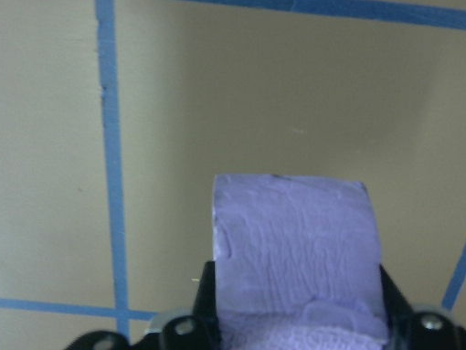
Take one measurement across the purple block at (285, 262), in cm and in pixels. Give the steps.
Physical size ≈ 5.6 cm
Edges: (216, 262), (379, 262)
Apparent size = 379 - 216 = 163 px
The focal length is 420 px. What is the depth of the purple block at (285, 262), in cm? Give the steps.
Distance from the camera = focal length · physical size / apparent size = 420 · 5.6 / 163 = 14.4 cm
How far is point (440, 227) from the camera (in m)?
0.280
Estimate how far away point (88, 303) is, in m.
0.315
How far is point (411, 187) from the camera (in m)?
0.267
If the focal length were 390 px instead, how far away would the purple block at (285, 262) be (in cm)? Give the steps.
Distance from the camera = focal length · physical size / apparent size = 390 · 5.6 / 163 = 13.4 cm
